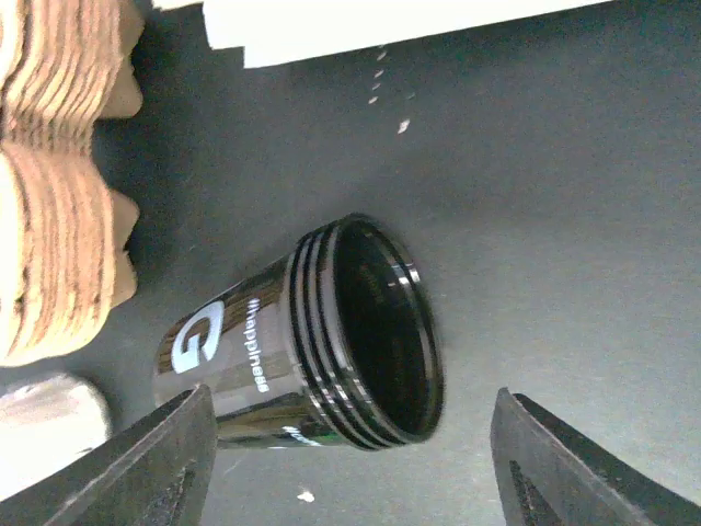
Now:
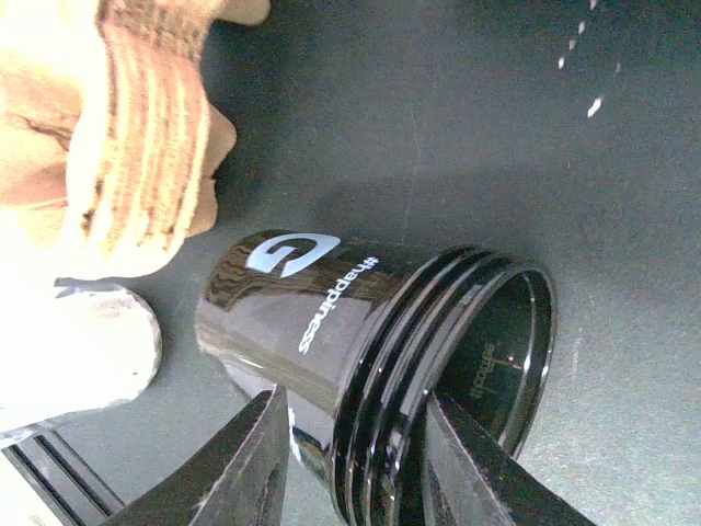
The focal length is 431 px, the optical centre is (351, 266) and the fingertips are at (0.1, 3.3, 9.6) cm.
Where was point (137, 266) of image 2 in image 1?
[71, 342]
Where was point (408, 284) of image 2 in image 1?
[287, 277]
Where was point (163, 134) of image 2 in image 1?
[73, 219]
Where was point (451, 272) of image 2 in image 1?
[308, 251]
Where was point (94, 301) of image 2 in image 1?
[31, 393]
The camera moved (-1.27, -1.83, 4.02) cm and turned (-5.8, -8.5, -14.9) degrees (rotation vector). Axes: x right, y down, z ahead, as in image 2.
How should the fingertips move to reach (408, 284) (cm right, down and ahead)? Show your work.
Same point in image 1: (287, 277)
Lens distortion: small
Without the rotation = (287, 277) rotated by (5.8, 8.5, 14.9) degrees = (356, 225)
Shift in y = 225 - 284 = -59 px
Pixels from centre = 225 - 266 = -41 px
Depth = (focal length * move down - pixels from centre * move ahead) / shift = (431 * (-1.83) - (-41) * 4.02) / (-59) = (-788.73 - (-164.82)) / (-59) = -623.91 / (-59) = 10.6 cm
Right of the camera = (x - centre x) * depth / focal length = (408 - 351) * 10.6 / 431 = 1.4 cm
Down from the camera = (y - centre y) * depth / focal length = (284 - 266) * 10.6 / 431 = 0.4 cm
From the fingertips = (right, down, depth) - fingertips = (1.4, 0.4, 10.6) - (0.1, 3.3, 9.6) = (1.3, -2.9, 1.0) cm
Would closing now pinch that exact spot? no
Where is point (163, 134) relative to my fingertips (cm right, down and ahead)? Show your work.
Same point in image 1: (73, 219)
Lens distortion: small
Without the rotation = (73, 219) rotated by (5.8, 8.5, 14.9) degrees = (175, 121)
Shift in y = 121 - 134 = -13 px
Pixels from centre = 121 - 266 = -145 px
Depth = (focal length * move down - pixels from centre * move ahead) / shift = (431 * (-1.83) - (-145) * 4.02) / (-13) = (-788.73 - (-582.9)) / (-13) = -205.83 / (-13) = 15.8 cm
Right of the camera = (x - centre x) * depth / focal length = (163 - 351) * 15.8 / 431 = -6.9 cm
Down from the camera = (y - centre y) * depth / focal length = (134 - 266) * 15.8 / 431 = -4.8 cm
From the fingertips = (right, down, depth) - fingertips = (-6.9, -4.8, 15.8) - (0.1, 3.3, 9.6) = (-7.0, -8.1, 6.2) cm
Would closing now pinch that exact spot? no
